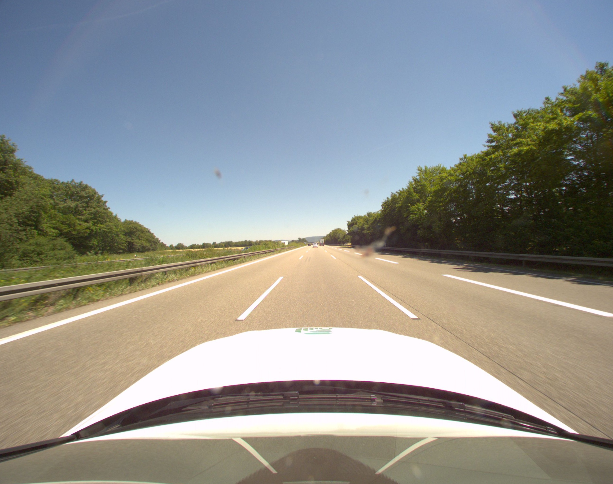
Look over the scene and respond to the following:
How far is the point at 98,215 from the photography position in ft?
189

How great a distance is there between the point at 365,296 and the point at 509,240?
50.1 feet

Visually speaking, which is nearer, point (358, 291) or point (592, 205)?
point (358, 291)

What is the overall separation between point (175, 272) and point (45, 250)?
3000cm

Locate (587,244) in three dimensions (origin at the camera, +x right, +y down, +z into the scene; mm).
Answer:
(14357, 179, 11907)

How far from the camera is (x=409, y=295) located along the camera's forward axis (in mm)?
6505

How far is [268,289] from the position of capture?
7618mm

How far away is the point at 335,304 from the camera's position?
5.64 metres

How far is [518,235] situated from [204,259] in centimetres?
2000

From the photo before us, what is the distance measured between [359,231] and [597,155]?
46.9 metres

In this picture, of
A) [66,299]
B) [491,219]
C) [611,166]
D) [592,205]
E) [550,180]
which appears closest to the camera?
[66,299]

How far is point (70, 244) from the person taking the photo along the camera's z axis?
31.3m

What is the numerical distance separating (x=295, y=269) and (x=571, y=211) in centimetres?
1465

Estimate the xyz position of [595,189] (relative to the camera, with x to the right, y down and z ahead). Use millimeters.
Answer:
(15002, -2686, 12100)

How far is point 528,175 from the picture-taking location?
12311mm

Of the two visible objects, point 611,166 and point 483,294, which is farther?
point 611,166

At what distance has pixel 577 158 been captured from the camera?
33.6 ft

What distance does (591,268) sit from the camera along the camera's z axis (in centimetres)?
1110

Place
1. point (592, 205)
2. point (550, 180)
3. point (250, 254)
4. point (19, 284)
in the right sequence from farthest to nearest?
point (250, 254), point (550, 180), point (592, 205), point (19, 284)

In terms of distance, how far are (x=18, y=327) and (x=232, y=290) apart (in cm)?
444

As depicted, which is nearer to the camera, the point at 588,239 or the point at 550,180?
the point at 588,239

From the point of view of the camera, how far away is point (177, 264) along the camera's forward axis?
36.0 ft

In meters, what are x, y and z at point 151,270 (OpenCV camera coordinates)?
(-6.54, 1.18, 9.39)
